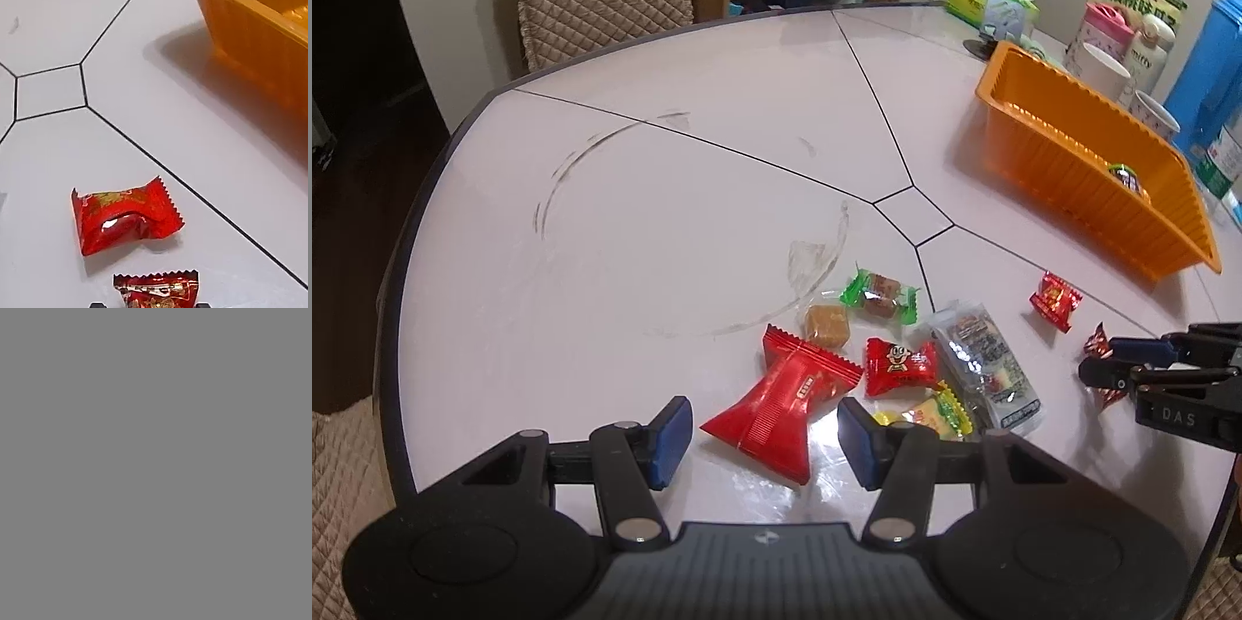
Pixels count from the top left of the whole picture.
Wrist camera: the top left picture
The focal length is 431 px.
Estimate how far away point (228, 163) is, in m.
0.22
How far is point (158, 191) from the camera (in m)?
0.20
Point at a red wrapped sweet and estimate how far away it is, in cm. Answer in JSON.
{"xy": [124, 217], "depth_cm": 18.4}
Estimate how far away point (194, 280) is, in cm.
16.0
